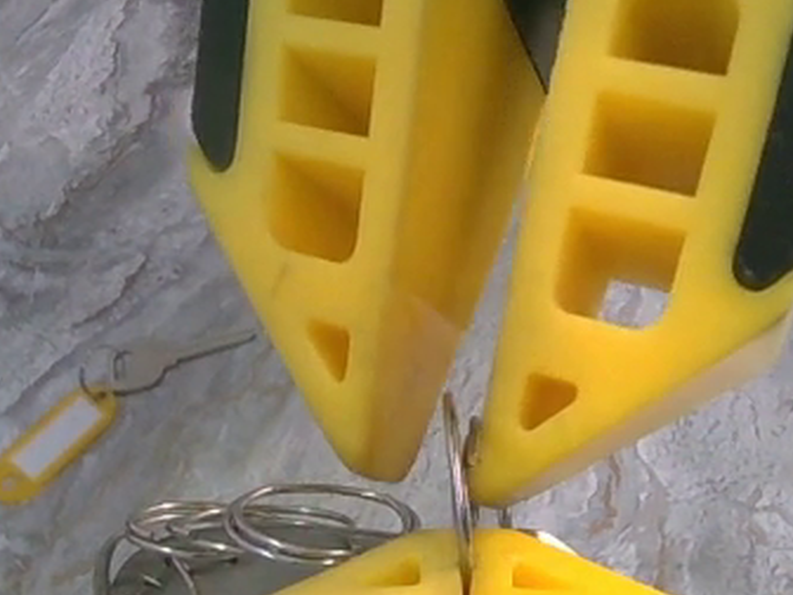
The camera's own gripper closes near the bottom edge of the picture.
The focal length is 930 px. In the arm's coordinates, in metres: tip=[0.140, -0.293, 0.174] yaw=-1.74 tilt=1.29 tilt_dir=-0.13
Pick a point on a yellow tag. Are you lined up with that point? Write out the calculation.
Yellow tag: pixel (53, 445)
Spot straight below the gripper: below the image
Gap right in the image ≈ -0.157 m
Gap up in the image ≈ 0.135 m
Image right, in the arm's axes = (cos(yaw), sin(yaw)) = (cos(-1.74), sin(-1.74)) = (-0.168, -0.986)
Image up, in the arm's axes = (-sin(yaw), cos(yaw)) = (0.986, -0.168)
Move = gap right × image right + gap up × image up = -0.157 × (-0.168, -0.986) + 0.135 × (0.986, -0.168) = (0.159, 0.132) m
New position = tip + move = (0.140, -0.293) + (0.159, 0.132) = (0.299, -0.161) m
Length of the move = √(0.159² + 0.132²) = 0.207 m
Lined up (within 0.02 m)? 0.207 ≥ 0.02, so no
